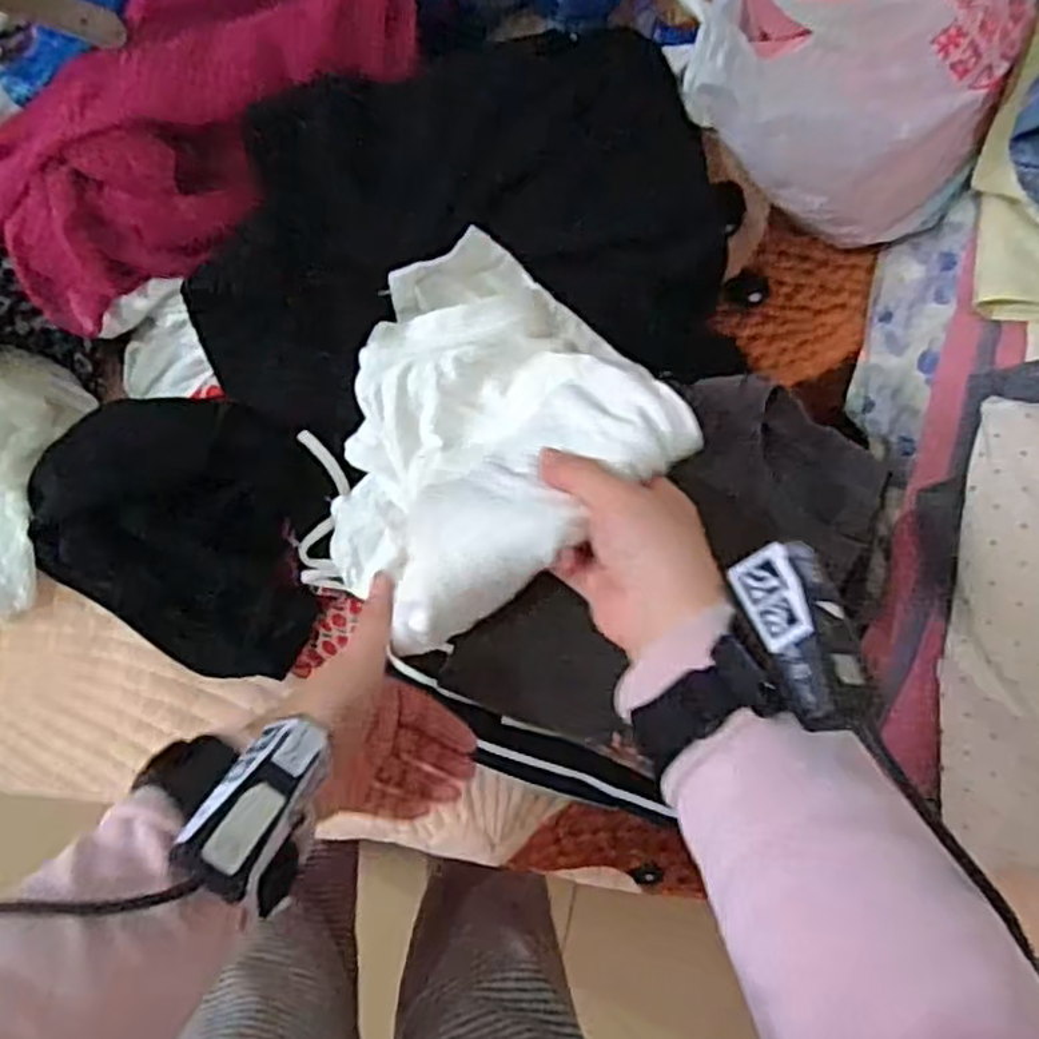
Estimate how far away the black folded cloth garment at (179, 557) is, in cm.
56.3
